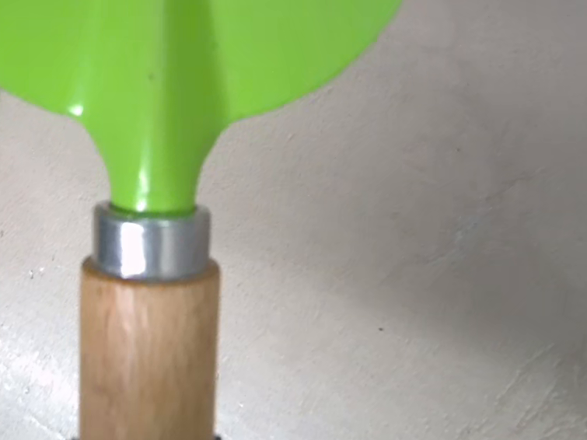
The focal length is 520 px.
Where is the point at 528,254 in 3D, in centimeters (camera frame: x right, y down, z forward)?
(8.8, 1.2, 24.6)

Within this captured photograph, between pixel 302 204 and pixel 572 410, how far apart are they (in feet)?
0.405

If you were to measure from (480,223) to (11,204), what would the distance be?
20.8cm

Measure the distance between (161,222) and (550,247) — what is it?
0.686ft

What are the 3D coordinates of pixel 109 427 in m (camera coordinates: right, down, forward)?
(-0.027, 0.028, 0.074)

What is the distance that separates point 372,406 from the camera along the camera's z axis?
24.0 cm

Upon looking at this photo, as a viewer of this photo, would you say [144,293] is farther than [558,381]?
No

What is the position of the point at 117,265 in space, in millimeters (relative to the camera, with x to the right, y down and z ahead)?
(-25, 6, 73)

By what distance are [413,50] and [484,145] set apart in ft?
0.154

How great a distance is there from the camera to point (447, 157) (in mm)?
245

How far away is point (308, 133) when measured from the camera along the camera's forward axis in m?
0.241

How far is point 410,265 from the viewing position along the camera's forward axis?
9.55 inches

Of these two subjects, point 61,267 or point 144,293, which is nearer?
point 144,293

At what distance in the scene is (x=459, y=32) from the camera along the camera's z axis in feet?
0.810

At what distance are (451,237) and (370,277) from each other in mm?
36

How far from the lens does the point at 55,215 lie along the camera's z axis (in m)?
0.232

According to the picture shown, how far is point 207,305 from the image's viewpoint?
0.077 meters

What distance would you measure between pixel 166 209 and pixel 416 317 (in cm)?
18.4

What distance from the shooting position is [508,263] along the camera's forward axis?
0.245 m

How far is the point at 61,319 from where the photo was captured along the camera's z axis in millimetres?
231

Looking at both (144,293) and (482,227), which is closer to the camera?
(144,293)
